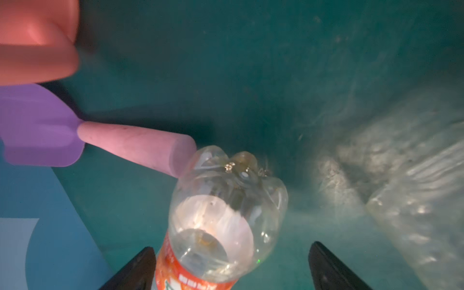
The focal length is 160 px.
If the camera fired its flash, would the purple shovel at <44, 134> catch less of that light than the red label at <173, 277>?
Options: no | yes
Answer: yes
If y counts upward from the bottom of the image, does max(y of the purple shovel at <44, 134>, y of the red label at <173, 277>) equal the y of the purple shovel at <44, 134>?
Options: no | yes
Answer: yes
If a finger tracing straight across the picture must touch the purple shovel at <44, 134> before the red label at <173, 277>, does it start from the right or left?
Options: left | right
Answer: left
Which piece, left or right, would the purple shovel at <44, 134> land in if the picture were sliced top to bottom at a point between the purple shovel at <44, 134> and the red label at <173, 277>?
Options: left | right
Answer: left
